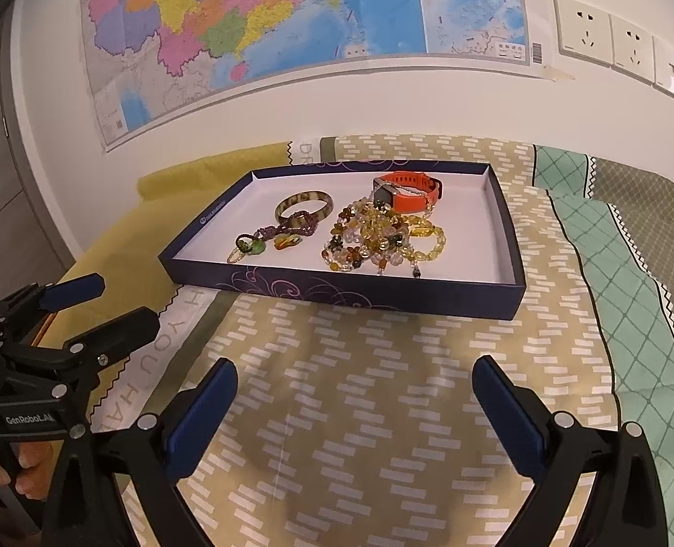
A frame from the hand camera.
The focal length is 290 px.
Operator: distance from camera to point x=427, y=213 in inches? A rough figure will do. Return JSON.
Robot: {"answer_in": 10}
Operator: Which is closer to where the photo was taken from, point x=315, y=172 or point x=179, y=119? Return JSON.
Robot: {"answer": "point x=315, y=172"}
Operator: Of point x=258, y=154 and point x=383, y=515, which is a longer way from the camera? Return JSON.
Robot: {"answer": "point x=258, y=154"}
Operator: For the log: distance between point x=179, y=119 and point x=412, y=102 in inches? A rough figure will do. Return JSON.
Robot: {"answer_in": 17}
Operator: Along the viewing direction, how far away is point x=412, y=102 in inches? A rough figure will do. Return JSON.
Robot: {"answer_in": 13}
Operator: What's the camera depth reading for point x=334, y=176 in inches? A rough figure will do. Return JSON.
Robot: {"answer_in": 13}
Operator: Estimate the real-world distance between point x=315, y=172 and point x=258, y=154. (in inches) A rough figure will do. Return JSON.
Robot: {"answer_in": 6}
